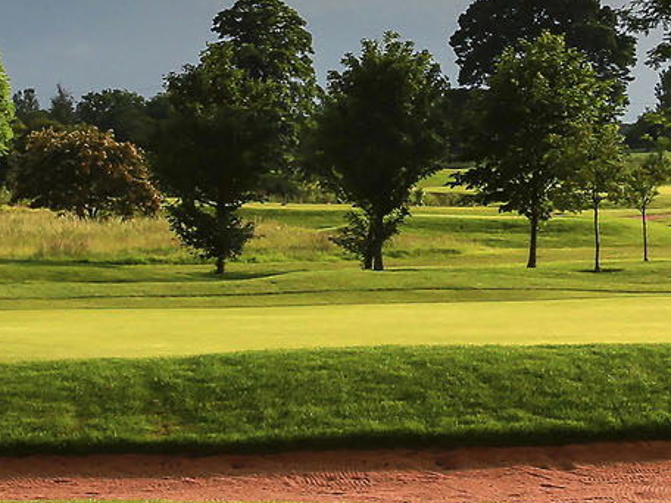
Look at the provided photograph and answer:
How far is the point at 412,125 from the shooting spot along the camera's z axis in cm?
3976

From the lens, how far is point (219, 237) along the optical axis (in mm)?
38562

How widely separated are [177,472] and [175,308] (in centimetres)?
1068

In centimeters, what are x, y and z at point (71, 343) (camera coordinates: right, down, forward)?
(-321, 110, 1908)

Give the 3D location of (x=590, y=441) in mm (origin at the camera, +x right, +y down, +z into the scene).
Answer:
(2539, 1839, 14501)

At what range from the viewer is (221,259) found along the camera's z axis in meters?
38.1

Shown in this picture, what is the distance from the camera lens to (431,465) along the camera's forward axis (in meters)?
14.2

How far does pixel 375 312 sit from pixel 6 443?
31.6 feet

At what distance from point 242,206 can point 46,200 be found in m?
18.2

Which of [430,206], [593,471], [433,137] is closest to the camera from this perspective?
[593,471]

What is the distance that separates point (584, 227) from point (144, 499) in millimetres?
47968

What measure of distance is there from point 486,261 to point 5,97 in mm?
38499

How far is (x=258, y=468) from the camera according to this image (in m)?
14.2

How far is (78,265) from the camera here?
132 feet

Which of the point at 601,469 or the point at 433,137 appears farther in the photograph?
the point at 433,137

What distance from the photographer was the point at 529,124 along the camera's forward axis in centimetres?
4129

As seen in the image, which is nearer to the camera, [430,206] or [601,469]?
[601,469]

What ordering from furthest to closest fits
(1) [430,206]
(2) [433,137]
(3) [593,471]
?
(1) [430,206]
(2) [433,137]
(3) [593,471]

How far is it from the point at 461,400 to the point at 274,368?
7.13 ft

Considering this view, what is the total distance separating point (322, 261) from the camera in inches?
1742

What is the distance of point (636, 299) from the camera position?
25597 millimetres

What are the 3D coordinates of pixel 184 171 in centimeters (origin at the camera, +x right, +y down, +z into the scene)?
(-378, -215, 3910)
